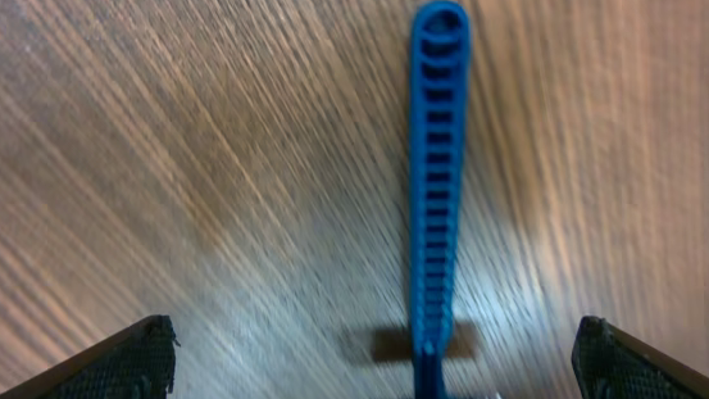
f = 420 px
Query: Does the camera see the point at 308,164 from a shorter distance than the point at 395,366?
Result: yes
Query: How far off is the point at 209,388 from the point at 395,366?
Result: 6.0 centimetres
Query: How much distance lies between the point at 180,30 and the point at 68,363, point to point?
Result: 6.6 centimetres
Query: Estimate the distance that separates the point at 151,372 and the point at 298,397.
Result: 6.1 centimetres
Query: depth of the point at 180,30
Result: 8.8 centimetres
